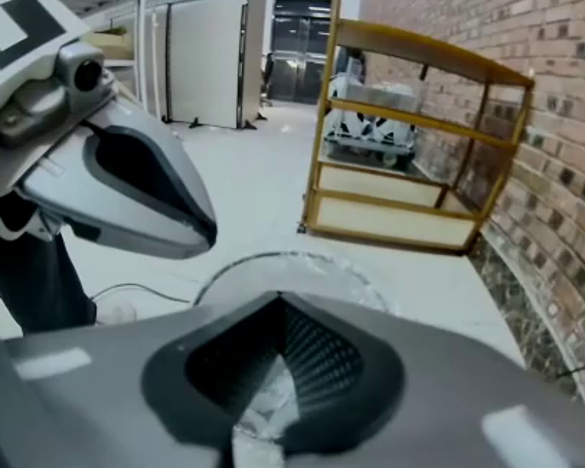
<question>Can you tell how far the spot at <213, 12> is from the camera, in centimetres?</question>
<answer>123.1</answer>
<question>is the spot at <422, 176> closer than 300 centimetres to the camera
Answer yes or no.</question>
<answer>Yes</answer>
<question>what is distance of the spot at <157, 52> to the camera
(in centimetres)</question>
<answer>150.1</answer>
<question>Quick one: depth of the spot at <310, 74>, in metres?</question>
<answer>4.140</answer>
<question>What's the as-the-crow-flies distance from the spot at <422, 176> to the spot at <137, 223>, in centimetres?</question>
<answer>145.4</answer>
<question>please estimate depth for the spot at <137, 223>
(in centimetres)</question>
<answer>9.2</answer>
